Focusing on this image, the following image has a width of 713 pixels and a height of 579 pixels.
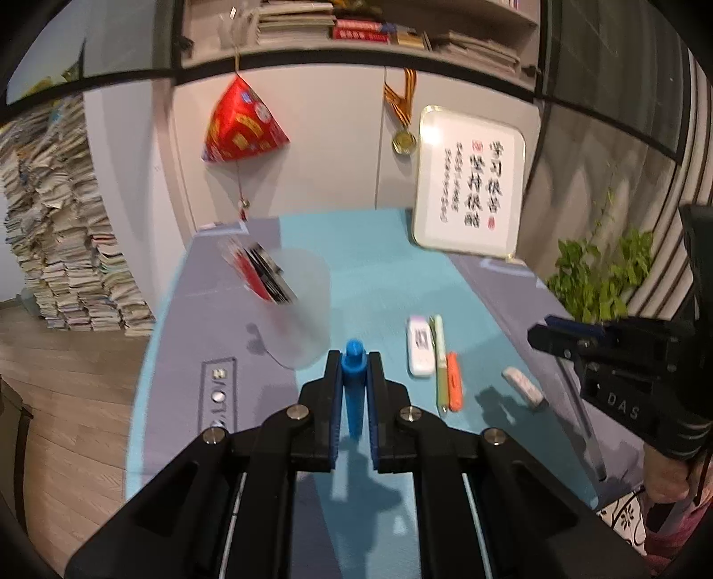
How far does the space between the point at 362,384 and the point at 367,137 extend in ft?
2.105

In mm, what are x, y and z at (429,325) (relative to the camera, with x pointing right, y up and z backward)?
(83, -41, -309)

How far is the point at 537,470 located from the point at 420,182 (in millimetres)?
418

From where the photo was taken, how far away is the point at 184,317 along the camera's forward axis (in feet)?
0.959

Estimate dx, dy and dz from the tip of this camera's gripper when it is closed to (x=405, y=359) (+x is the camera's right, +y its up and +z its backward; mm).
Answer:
(49, -36, -143)

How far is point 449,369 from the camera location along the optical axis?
0.254m

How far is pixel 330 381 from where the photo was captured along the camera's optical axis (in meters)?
0.092

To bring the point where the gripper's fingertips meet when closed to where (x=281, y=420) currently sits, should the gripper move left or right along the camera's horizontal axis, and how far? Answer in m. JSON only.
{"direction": "left", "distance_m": 0.022}

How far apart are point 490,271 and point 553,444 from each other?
277 millimetres

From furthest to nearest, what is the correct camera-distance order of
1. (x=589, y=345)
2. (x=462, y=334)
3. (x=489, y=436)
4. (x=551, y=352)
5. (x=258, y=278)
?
(x=462, y=334), (x=258, y=278), (x=551, y=352), (x=589, y=345), (x=489, y=436)

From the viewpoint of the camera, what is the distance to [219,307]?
31.1cm

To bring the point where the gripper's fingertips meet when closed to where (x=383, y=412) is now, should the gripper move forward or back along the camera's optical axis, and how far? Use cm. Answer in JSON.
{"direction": "back", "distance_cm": 5.4}

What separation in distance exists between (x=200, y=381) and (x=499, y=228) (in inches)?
18.79

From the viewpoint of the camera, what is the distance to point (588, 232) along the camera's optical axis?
0.614 metres

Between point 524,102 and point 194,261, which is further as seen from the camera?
point 524,102

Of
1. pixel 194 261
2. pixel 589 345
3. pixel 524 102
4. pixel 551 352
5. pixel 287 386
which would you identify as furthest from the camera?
pixel 524 102

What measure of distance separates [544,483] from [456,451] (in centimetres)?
2.7

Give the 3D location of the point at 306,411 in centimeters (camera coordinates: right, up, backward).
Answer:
(-1.6, -3.6, -7.5)

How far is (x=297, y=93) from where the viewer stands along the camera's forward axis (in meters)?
0.493

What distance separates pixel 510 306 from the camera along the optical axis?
1.118 ft

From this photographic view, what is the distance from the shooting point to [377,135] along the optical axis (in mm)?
601

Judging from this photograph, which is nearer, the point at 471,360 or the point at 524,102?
the point at 471,360

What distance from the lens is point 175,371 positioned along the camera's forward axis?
235mm

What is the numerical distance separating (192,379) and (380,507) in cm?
21.4

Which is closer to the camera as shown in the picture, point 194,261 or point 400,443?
point 400,443

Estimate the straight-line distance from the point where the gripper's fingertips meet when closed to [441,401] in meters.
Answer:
0.143

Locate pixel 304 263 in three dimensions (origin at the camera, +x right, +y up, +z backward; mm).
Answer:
(-49, 24, -243)
